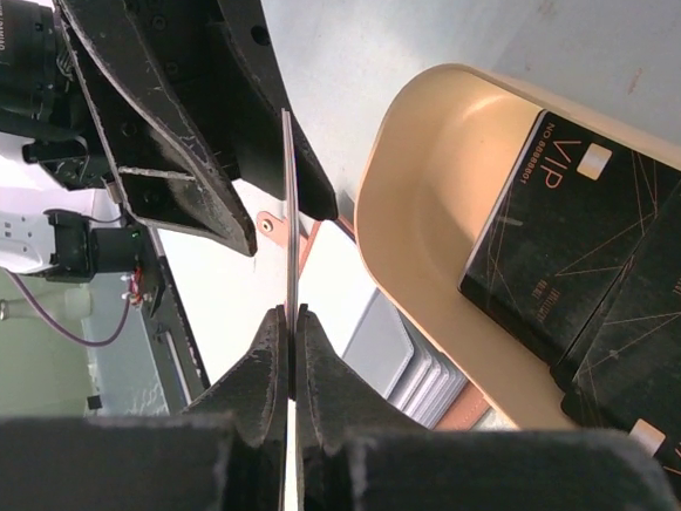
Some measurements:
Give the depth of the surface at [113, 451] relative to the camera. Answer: 3.1 cm.
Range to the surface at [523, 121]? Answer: 22.0 cm.
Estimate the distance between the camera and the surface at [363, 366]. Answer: 28.3 cm.
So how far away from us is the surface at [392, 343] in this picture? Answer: 26.1 cm.
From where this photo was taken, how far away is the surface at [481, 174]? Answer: 23.8 cm.
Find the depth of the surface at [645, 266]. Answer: 17.0 cm.
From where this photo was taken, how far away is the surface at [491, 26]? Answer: 23.7 cm.
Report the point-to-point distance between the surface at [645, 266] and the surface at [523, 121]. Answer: 8.1 cm.
